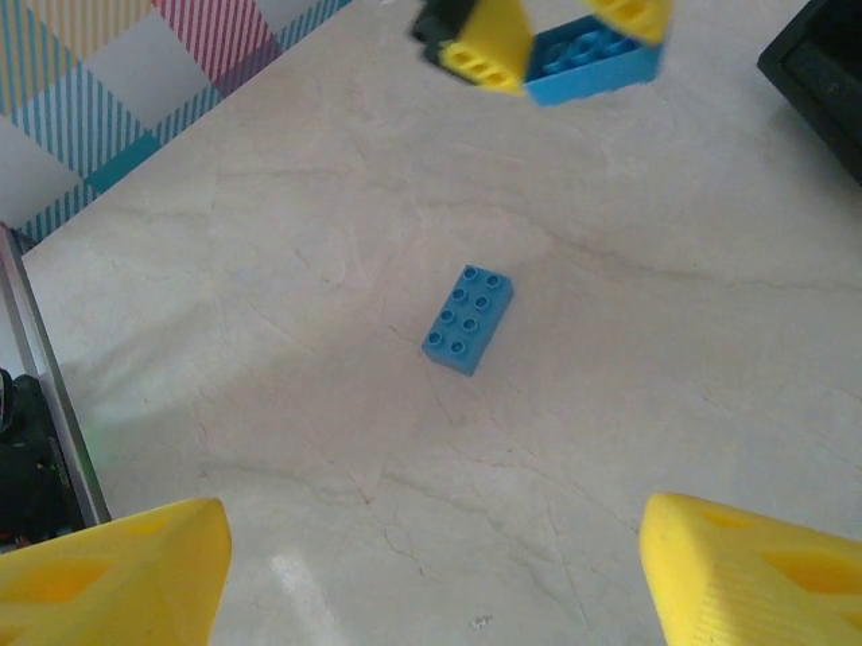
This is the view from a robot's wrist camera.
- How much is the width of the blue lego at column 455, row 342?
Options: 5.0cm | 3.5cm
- 3.5cm
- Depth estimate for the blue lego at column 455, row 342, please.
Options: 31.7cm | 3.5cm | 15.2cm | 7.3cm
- 31.7cm
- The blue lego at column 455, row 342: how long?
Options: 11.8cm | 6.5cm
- 6.5cm
